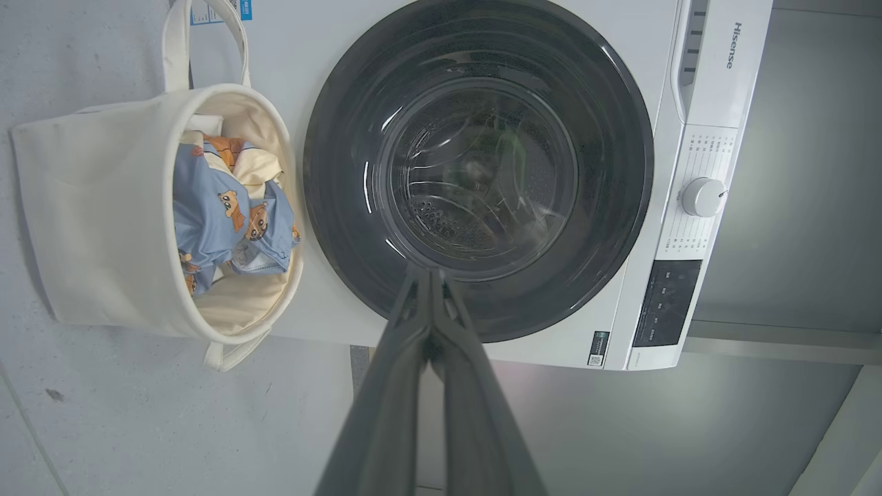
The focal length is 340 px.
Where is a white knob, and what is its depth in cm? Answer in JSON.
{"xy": [703, 196], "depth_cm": 45.4}
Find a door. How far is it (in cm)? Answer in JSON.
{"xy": [475, 165], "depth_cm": 51.7}
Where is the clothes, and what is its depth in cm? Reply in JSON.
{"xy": [220, 213], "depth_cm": 34.7}
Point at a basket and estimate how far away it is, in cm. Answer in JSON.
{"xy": [90, 207], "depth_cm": 31.5}
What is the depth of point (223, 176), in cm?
37.3
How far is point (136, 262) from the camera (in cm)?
31.6
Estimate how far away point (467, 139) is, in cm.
50.9
